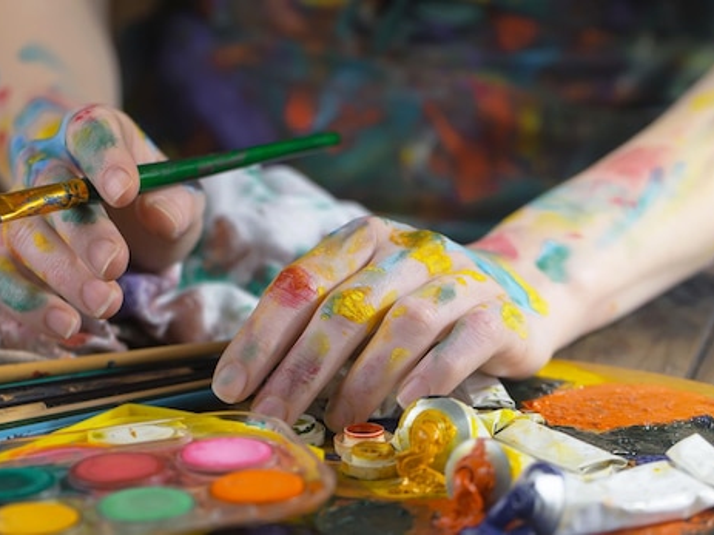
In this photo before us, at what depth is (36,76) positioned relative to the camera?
3.57 ft

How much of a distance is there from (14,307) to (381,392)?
248 millimetres

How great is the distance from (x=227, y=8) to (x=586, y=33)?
1.29ft

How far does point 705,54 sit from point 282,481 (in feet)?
2.86

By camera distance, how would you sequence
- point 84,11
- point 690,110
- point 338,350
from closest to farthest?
point 338,350 < point 690,110 < point 84,11

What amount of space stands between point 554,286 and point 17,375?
14.8 inches

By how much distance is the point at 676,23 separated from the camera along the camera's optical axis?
1243mm

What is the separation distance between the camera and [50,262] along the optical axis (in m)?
0.73

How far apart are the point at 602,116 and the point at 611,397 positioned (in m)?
0.56

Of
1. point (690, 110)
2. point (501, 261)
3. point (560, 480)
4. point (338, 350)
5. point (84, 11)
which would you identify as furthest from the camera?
point (84, 11)

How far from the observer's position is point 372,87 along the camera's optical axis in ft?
4.11

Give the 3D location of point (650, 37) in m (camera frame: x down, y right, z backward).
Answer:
(-0.24, 0.31, -1.24)

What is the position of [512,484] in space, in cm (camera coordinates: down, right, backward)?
(10, 7, -55)

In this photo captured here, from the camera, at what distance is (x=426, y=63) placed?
1252mm

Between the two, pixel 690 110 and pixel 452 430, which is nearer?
pixel 452 430

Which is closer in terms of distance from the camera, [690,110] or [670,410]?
[670,410]

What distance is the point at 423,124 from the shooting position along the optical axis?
124 cm

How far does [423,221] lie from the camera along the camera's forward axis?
1.23 meters

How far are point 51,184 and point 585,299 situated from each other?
395mm

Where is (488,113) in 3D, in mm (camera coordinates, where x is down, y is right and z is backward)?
(-162, 138, -1235)

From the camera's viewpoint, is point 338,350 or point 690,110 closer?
point 338,350

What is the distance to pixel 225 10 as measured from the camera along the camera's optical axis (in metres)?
1.31

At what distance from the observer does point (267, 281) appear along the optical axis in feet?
2.97
